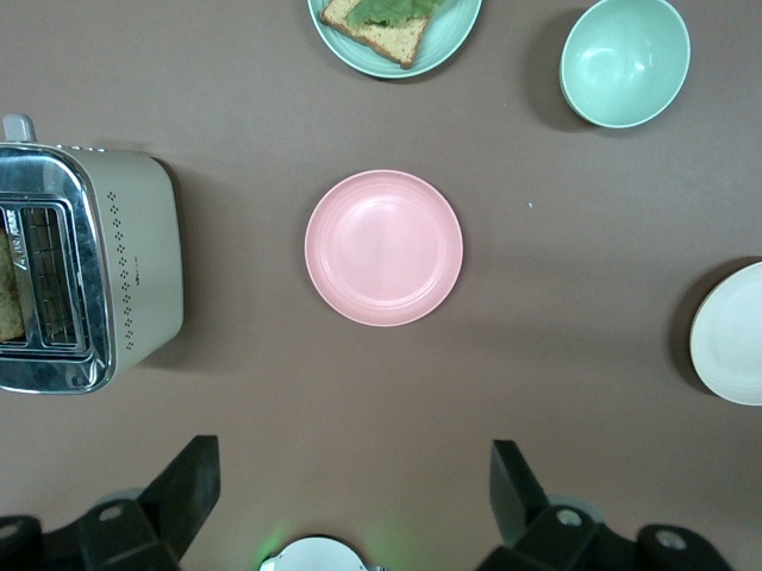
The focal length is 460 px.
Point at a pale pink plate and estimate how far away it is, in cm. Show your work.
Pixel: (383, 246)
Edges: (305, 248), (463, 248)
Size in the image = 463 - 305 = 158 px
Actual size: about 20.1 cm
Distance = focal length * actual size / size in the image = 460 * 20.1 / 158 = 58.5 cm
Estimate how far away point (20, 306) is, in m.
0.467
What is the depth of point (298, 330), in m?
0.632
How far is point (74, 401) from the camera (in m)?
0.669
